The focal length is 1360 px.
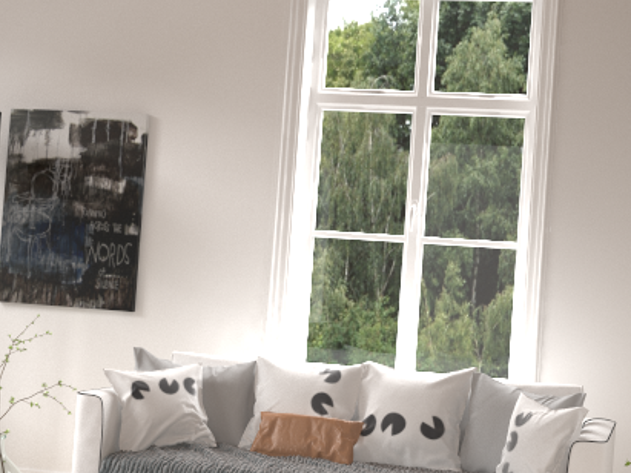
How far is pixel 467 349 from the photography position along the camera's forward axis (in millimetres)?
6074

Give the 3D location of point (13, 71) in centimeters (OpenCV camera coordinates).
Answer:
(-143, -78, 647)

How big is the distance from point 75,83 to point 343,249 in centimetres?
147

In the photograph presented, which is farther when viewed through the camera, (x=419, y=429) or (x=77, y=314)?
(x=77, y=314)

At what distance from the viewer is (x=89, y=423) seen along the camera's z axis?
5050 mm

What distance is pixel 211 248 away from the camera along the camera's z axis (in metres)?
6.18

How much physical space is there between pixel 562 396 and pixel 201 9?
2512 mm

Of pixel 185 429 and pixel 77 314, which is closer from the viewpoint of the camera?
pixel 185 429

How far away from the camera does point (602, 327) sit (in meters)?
5.72

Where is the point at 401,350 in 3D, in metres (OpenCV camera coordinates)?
(0.39, 0.51, 6.11)

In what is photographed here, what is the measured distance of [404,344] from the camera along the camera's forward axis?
611 centimetres

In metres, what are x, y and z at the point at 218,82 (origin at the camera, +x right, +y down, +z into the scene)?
(-0.44, -0.70, 6.21)

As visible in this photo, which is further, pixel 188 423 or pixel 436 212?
pixel 436 212

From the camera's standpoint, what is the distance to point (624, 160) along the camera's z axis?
5735mm

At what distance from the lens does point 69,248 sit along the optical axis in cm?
632

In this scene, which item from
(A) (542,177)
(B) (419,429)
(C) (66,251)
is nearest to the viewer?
(B) (419,429)

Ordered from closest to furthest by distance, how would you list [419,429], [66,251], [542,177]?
1. [419,429]
2. [542,177]
3. [66,251]

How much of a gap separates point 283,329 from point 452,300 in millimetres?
769

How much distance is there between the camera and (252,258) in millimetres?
6130

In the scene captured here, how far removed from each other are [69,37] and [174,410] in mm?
2095

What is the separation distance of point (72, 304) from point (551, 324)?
86.1 inches

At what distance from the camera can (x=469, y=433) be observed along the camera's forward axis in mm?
5129

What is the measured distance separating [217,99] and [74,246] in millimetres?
950
